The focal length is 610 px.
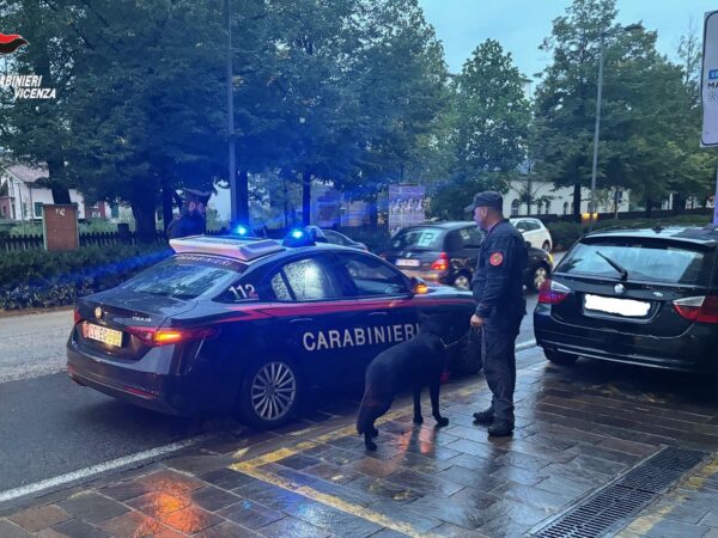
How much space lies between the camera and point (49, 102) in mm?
15821

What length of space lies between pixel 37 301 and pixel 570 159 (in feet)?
76.8

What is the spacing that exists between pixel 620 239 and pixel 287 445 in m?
3.80

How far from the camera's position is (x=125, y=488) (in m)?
3.68

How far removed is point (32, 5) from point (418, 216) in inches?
462

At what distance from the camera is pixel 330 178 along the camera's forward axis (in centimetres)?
2217

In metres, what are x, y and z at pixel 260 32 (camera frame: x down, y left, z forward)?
(-6.69, 2.80, 17.30)

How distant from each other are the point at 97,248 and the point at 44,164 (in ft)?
25.4

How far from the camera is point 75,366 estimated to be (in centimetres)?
482

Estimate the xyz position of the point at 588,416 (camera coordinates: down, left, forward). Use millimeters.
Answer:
(1217, -1885, 5073)

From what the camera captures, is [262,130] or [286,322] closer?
[286,322]

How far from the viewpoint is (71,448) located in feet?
14.3

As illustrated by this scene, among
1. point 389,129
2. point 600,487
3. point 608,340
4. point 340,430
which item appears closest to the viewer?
point 600,487

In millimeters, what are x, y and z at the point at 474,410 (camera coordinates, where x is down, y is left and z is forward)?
(1194, -972, 5176)

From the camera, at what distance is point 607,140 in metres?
28.6

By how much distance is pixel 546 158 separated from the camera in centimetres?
2858

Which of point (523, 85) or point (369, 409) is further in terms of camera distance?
point (523, 85)

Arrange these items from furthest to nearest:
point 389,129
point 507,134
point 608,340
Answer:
point 507,134, point 389,129, point 608,340

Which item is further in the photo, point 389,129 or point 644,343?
point 389,129

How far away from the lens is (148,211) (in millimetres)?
19724

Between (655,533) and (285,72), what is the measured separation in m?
16.2

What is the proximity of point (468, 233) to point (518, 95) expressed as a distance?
1738cm

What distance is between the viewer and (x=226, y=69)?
1599cm
